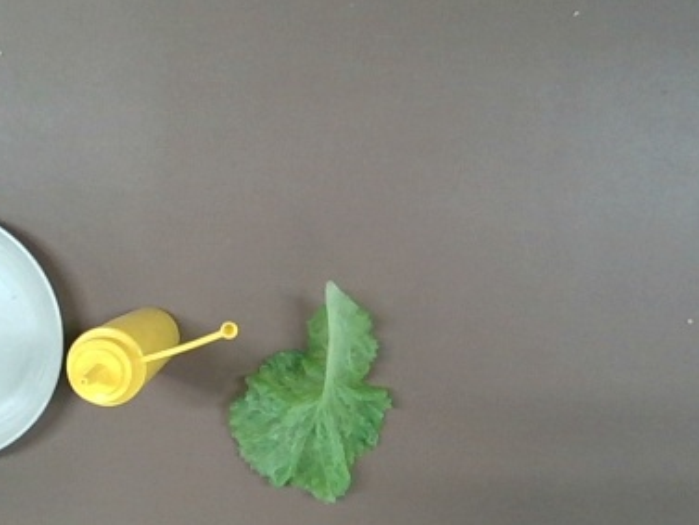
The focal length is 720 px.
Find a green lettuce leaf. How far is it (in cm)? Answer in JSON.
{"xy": [305, 420], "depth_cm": 54.5}
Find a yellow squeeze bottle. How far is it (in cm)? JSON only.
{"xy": [119, 355], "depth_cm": 41.3}
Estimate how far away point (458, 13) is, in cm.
52.8
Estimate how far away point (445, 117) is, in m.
0.54
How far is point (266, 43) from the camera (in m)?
0.53
